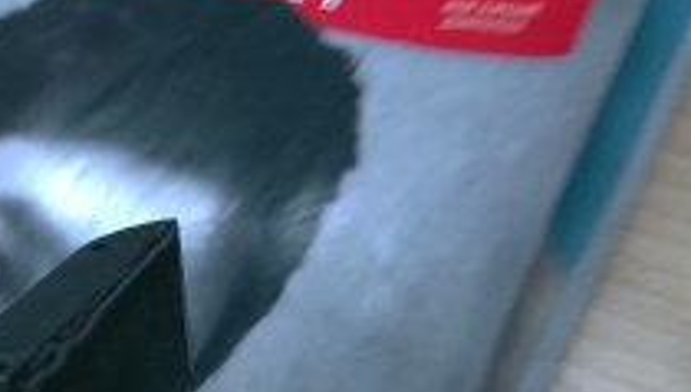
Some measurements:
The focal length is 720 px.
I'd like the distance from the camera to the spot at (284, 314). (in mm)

118 mm

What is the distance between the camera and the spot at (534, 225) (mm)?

118 mm

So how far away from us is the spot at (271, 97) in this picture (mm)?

143 mm

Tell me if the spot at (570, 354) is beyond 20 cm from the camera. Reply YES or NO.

NO

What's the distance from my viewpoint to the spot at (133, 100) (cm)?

15.1 cm

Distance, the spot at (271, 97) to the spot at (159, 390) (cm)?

7.1 cm

